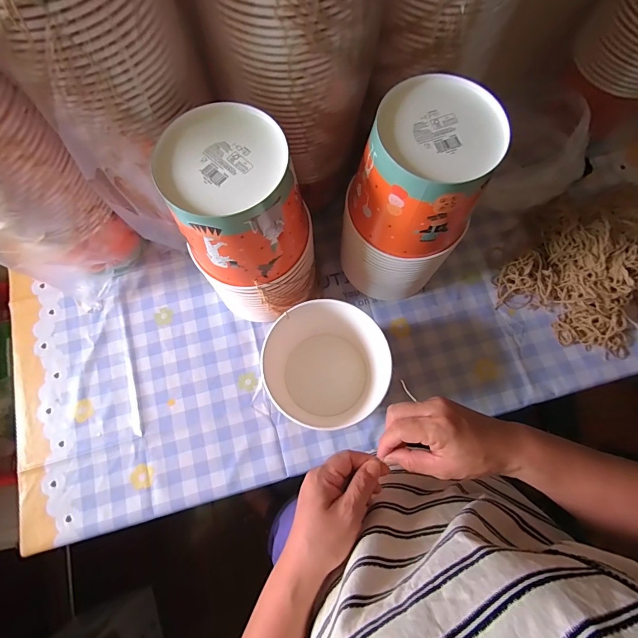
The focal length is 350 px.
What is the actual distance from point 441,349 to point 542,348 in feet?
0.566

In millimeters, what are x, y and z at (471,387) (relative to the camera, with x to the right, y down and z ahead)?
(246, 111, 569)

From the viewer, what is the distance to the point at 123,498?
0.533 meters

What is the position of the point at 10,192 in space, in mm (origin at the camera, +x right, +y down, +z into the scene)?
(-335, -137, 384)

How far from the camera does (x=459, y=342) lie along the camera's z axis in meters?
0.588

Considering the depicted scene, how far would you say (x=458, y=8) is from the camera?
33.2 centimetres

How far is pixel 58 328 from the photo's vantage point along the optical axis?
0.612 meters

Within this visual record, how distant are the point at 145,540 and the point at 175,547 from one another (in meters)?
0.120

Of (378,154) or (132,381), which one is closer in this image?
(378,154)

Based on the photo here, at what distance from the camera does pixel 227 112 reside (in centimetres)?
35.8

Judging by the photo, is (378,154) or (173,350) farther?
(173,350)

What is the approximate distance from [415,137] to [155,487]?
58.4 centimetres

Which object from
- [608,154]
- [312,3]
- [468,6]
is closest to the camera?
[312,3]

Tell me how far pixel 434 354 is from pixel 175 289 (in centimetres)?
46.1

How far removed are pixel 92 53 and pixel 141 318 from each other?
0.409 m

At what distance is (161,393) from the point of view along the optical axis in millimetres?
574

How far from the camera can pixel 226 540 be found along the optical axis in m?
1.212

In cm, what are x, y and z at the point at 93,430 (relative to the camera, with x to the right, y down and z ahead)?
(-35.8, 17.6, 56.0)

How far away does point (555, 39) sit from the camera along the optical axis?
57.6 cm

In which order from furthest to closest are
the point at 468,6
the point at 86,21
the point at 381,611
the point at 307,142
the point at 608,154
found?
the point at 608,154, the point at 307,142, the point at 468,6, the point at 86,21, the point at 381,611

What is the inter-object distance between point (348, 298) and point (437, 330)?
15.9 centimetres

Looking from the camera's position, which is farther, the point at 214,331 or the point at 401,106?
the point at 214,331

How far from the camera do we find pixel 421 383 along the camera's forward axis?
0.569m
